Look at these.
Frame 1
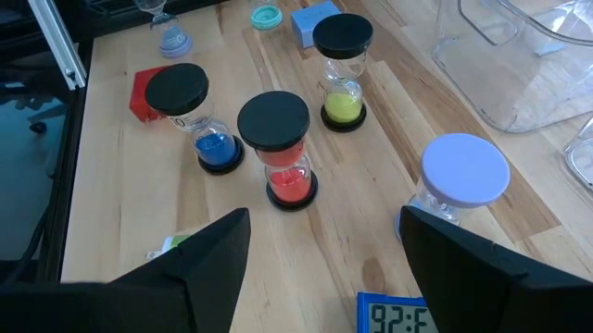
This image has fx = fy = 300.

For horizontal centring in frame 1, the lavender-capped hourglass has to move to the left.
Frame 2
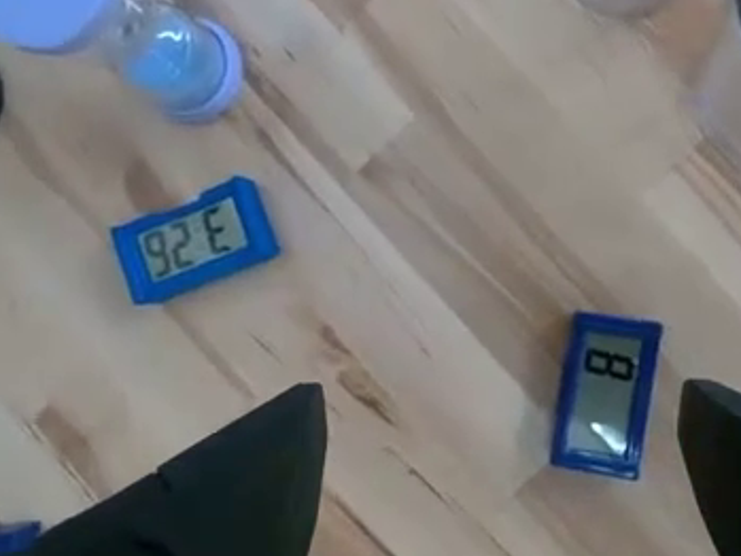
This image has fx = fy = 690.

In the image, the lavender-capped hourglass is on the left.
